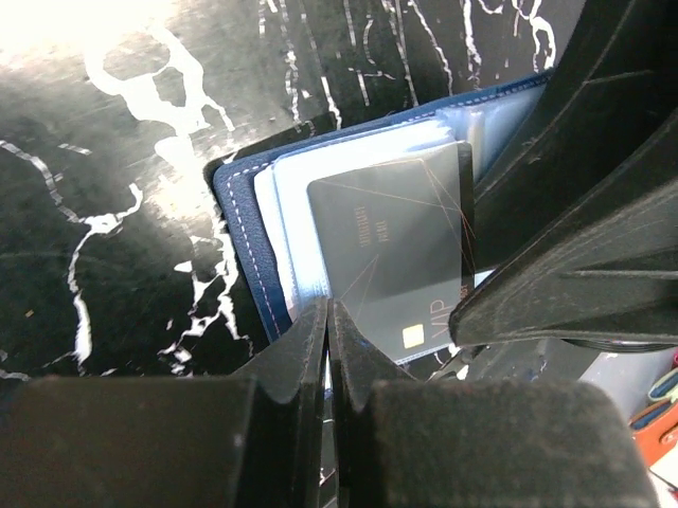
**the depth at the point at <200, 83> in inches?**
4.5 inches

**the depth at the point at <230, 434> in inches?**
1.2 inches

**the depth at the dark grey credit card located at <394, 241> in inches?**
5.6 inches

**the depth at the point at <148, 137> in inches?**
4.3 inches

**the depth at the point at <388, 171> in inches?**
5.1 inches

**the depth at the point at <481, 359> in inches?**
10.0 inches

**I want to know how far the point at <179, 254> is from the camera. (in inches)**
4.8 inches

